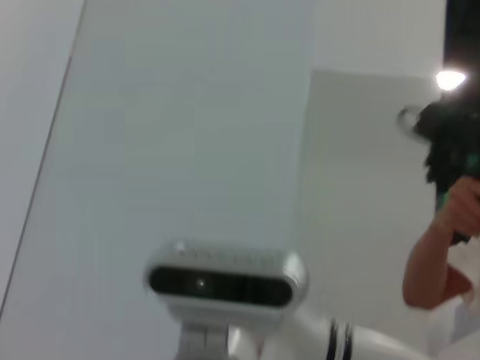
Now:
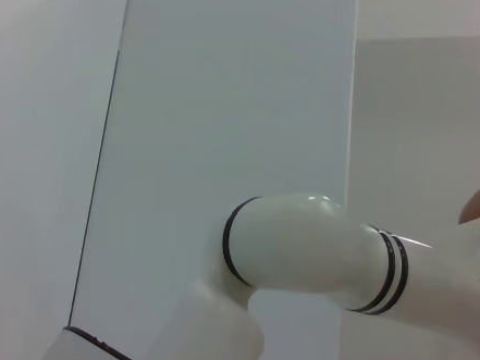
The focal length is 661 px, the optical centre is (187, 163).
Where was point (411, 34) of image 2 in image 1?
[352, 70]
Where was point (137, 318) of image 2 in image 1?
[66, 345]
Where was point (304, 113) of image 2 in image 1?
[254, 145]
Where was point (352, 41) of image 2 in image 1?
[306, 77]
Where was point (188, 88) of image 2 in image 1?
[139, 108]
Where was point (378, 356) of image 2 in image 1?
out of view
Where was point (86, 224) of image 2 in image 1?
[19, 242]
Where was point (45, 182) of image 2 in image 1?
out of view
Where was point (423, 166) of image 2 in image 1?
[354, 200]
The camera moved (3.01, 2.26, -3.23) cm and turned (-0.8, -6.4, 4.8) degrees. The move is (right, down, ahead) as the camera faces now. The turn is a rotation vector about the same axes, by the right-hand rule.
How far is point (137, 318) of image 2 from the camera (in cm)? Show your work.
Same point in image 1: (66, 345)
Lens distortion: small
Without the rotation = (66, 345) rotated by (0.8, 6.4, -4.8) degrees = (156, 339)
Parallax in y = 339 - 318 = 21 px
Pixels from centre = 339 - 163 = 176 px
Depth = (focal length * move down - pixels from centre * move ahead) / parallax = (661 * 2.26 - 176 * (-3.23)) / 21 = (1493.86 - (-568.48)) / 21 = 2062.34 / 21 = 98.2 cm
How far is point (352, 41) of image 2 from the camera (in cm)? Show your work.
Same point in image 1: (306, 77)
Lens distortion: small
Without the rotation = (306, 77) rotated by (0.8, 6.4, -4.8) degrees = (376, 52)
Parallax in x = 376 - 352 = 24 px
Pixels from centre = 376 - 187 = 189 px
Depth = (focal length * move right - pixels from centre * move ahead) / parallax = (661 * 3.01 - 189 * (-3.23)) / 24 = (1989.61 - (-610.47)) / 24 = 2600.08 / 24 = 108.3 cm
